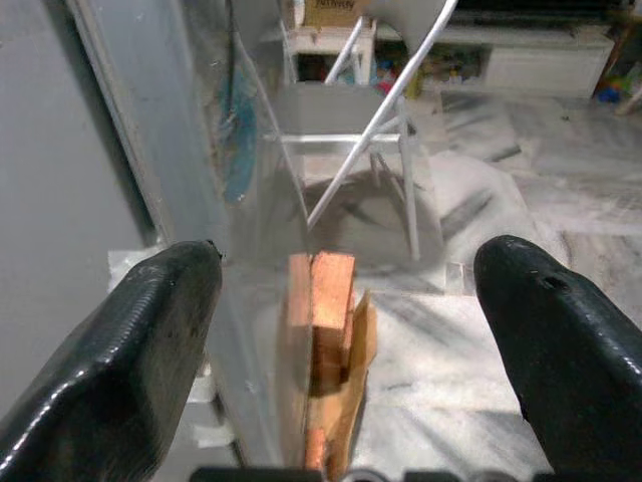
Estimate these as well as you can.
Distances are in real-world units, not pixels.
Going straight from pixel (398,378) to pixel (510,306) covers 89.5 cm.
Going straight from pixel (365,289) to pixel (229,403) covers 79.2 cm.
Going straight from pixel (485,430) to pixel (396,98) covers 71.8 cm.
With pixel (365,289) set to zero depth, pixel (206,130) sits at -91.7 cm.
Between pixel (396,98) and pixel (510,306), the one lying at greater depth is pixel (396,98).
